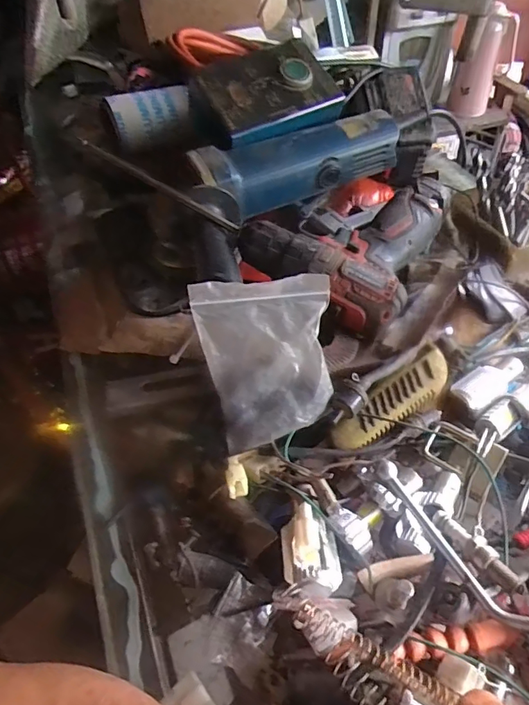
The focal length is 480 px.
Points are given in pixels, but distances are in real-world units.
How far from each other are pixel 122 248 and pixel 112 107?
184 millimetres

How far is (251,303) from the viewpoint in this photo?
0.351m

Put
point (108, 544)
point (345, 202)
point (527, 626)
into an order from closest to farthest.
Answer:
point (527, 626) → point (108, 544) → point (345, 202)

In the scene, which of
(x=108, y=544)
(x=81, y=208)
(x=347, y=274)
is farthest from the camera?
(x=81, y=208)

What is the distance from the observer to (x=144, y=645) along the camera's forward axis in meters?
0.301

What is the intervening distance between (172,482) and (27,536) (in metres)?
1.132

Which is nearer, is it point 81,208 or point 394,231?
point 394,231

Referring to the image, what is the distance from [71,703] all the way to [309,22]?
108.9 centimetres

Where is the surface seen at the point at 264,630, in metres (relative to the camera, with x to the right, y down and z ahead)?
(0.000, 0.167, 0.291)

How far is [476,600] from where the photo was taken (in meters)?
0.282

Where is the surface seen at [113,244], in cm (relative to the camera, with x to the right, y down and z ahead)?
(-16.9, -12.1, 54.2)

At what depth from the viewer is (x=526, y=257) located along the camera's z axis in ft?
1.614

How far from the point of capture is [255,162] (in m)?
0.472

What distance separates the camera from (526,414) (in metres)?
0.370

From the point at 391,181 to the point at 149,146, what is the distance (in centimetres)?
30.1

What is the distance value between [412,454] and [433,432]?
2.4 centimetres

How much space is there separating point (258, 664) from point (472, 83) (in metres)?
1.995

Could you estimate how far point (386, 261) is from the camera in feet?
1.392

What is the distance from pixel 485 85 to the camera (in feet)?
5.651

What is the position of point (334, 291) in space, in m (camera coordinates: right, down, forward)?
(0.055, -0.048, 0.381)

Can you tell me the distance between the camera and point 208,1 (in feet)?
2.863

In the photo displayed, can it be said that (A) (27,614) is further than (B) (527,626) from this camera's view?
Yes

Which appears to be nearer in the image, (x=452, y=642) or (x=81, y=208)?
(x=452, y=642)
